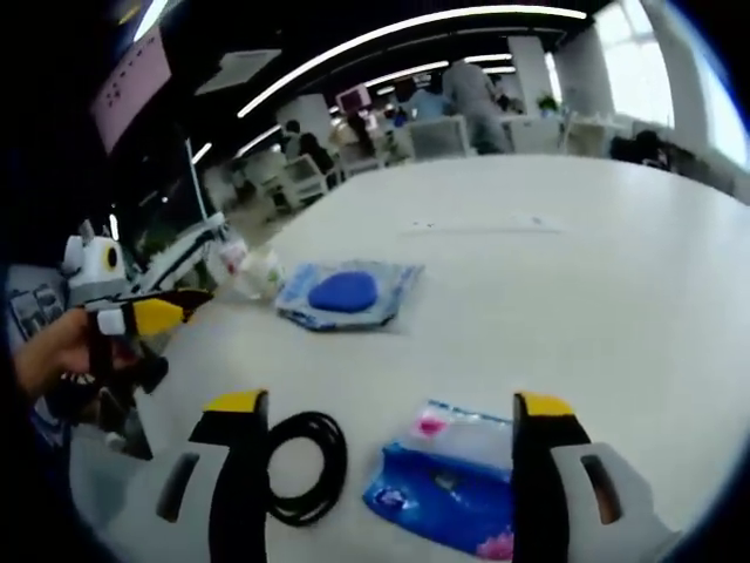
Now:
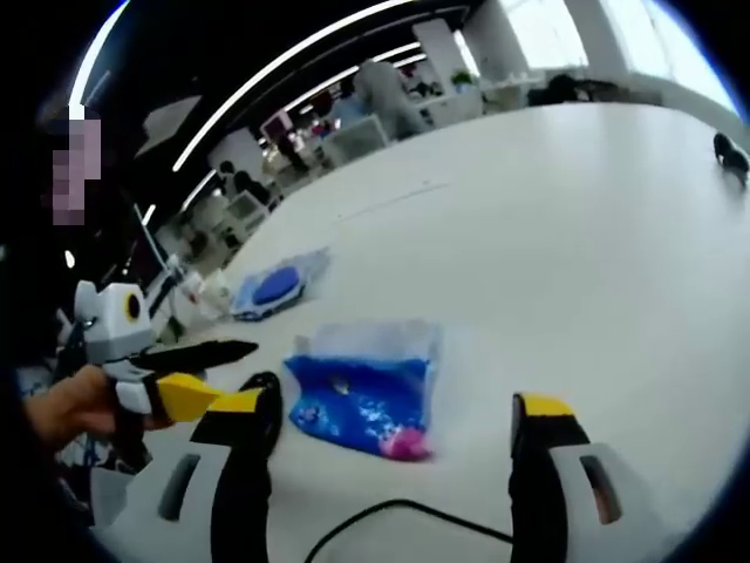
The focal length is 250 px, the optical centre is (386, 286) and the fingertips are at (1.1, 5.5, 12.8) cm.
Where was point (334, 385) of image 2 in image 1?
[437, 478]
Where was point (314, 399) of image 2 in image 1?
[403, 485]
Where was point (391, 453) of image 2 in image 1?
[487, 554]
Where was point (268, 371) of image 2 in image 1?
[330, 415]
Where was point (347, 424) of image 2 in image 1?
[442, 520]
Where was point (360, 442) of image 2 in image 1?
[454, 540]
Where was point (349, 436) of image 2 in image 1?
[442, 533]
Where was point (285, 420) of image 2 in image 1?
[352, 496]
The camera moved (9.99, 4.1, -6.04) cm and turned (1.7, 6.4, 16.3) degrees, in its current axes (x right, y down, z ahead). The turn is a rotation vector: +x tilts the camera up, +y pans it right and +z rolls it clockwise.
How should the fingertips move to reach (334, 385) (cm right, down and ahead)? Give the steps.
Match in image 1: (437, 478)
Lens distortion: too large to triangulate
Estimated depth ~ 19.6 cm
Right of the camera ~ -4.3 cm
Down from the camera ~ 8.3 cm
Offset = (right, down, depth) - fingertips = (-4.3, 8.3, 19.6) - (1.1, 5.5, 12.8) = (-5.4, 2.8, 6.8) cm
Between the fingers? no
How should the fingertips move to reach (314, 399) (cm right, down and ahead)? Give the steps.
Match in image 1: (403, 485)
Lens distortion: too large to triangulate
Estimated depth ~ 19.9 cm
Right of the camera ~ -6.3 cm
Down from the camera ~ 10.0 cm
Offset = (right, down, depth) - fingertips = (-6.3, 10.0, 19.9) - (1.1, 5.5, 12.8) = (-7.4, 4.5, 7.1) cm
Between the fingers? no
